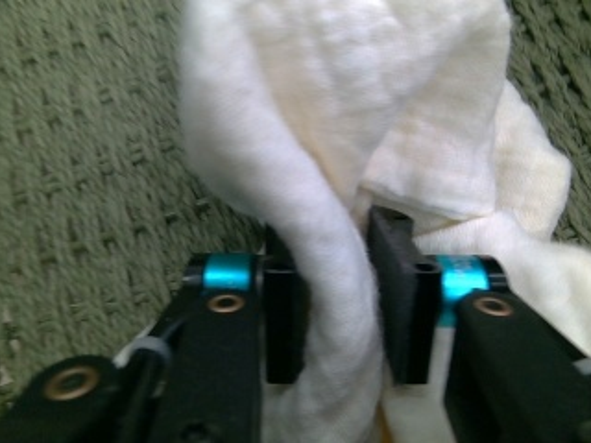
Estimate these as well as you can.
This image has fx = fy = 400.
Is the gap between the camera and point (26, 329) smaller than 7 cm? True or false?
False
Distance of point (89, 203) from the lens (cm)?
13.1 cm
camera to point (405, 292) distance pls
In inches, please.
3.1 in
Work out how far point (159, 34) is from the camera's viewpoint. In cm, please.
14.1 cm
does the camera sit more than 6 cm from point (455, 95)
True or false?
True
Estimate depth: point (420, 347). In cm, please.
8.0 cm
